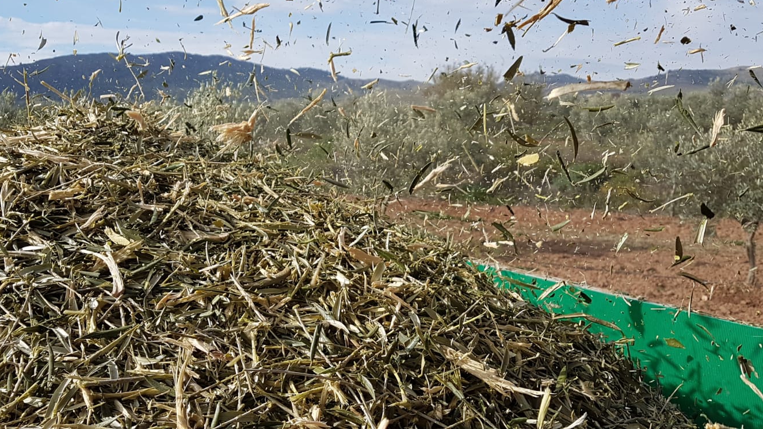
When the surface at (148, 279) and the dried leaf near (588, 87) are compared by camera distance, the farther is the dried leaf near (588, 87).
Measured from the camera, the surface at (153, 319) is 48.3cm away.
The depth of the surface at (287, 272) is 51.7cm.
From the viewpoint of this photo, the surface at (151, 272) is 50.7cm away.
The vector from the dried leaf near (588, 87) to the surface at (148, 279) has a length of 38.6cm.
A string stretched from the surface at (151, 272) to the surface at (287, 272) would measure 9.1cm.
